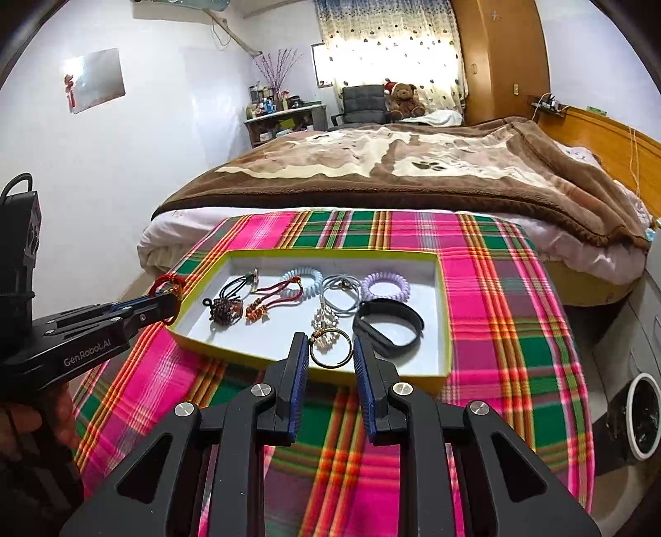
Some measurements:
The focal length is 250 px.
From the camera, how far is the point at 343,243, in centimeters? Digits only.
37
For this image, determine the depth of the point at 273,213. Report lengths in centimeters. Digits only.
47
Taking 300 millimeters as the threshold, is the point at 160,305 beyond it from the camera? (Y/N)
N
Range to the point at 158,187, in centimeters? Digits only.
133
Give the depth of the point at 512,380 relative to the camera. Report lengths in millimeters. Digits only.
165
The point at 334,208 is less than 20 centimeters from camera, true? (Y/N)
N
